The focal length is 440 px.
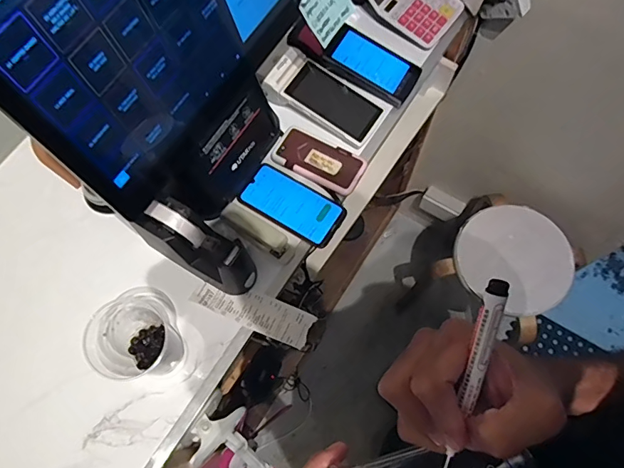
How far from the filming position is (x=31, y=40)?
341mm

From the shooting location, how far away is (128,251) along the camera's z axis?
0.653m

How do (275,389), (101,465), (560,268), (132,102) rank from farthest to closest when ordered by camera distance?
(275,389) → (560,268) → (101,465) → (132,102)

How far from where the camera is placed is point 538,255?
1046 mm

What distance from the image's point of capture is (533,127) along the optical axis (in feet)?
3.288

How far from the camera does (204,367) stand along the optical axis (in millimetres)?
595

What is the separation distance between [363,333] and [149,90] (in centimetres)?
108.4

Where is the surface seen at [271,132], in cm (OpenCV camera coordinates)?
(-6.1, -14.9, 68.6)

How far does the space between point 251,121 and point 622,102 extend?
68.8 centimetres

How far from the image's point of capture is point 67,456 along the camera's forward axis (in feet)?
1.781

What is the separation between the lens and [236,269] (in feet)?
1.917

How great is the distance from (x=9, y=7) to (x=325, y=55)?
1.566 feet

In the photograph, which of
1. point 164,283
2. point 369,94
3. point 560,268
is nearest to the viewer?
point 164,283

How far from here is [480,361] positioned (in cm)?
23.4

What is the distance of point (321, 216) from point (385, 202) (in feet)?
2.677

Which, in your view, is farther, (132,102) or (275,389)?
(275,389)

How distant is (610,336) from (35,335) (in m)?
1.509

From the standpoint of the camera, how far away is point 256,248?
65.9cm

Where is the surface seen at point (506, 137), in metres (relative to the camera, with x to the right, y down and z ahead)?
(0.452, -0.219, 1.065)

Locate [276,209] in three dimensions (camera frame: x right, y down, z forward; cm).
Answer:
(-5.4, -3.4, 67.1)

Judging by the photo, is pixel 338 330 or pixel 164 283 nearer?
pixel 164 283

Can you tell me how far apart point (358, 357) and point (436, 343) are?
3.721 feet

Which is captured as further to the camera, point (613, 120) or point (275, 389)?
point (275, 389)
